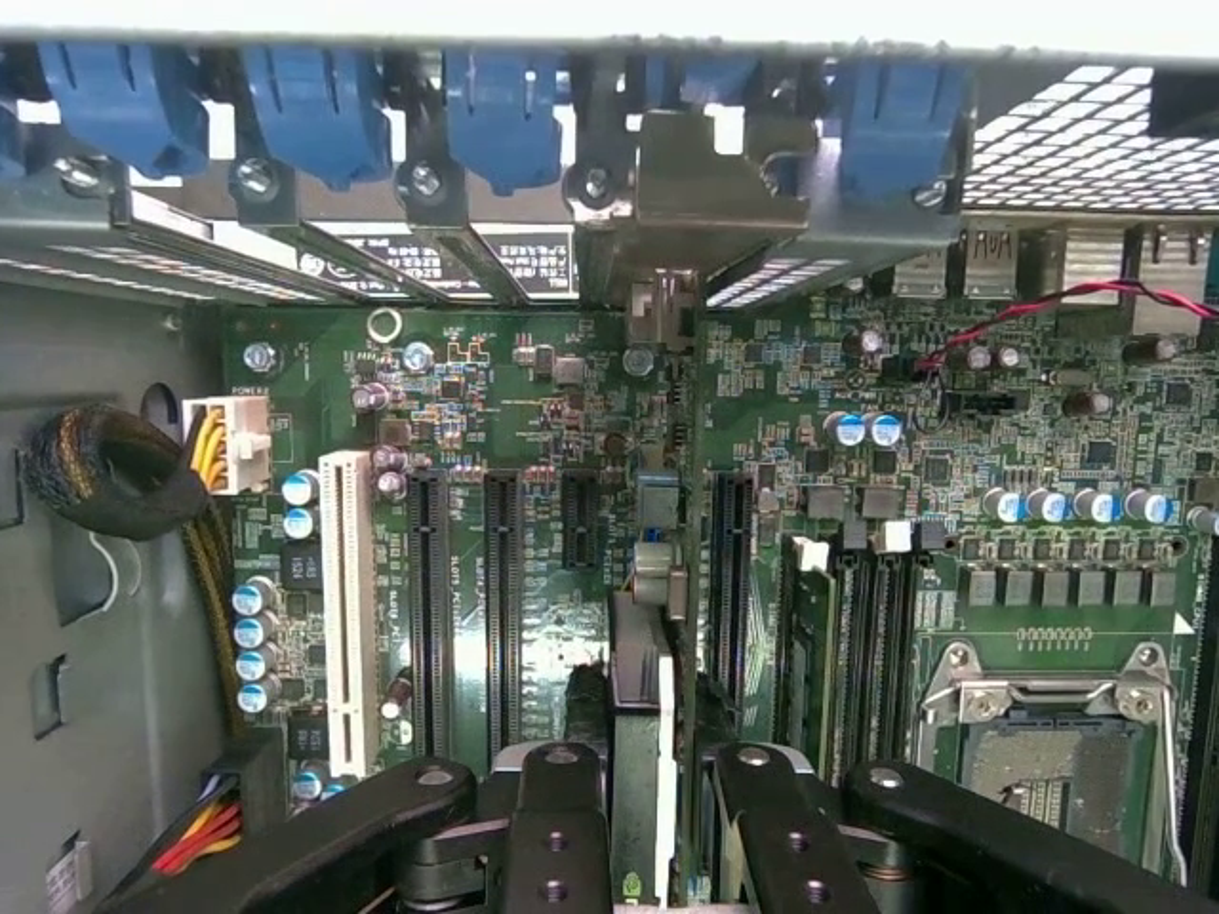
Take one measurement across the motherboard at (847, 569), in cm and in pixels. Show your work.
True size ≈ 27.4 cm
Edges: (234, 522), (1206, 597)
Apparent size = √((1206 - 234)² + (597 - 522)²) = 975 px
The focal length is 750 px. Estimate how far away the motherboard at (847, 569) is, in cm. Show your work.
Depth = focal length · true size / apparent size = 750 · 27.4 / 975 = 21.1 cm
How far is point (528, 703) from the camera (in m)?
0.210
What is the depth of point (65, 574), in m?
0.150
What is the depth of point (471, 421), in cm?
20.1
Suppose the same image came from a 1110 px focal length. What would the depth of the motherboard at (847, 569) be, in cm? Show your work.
Depth = focal length · true size / apparent size = 1110 · 27.4 / 975 = 31.2 cm
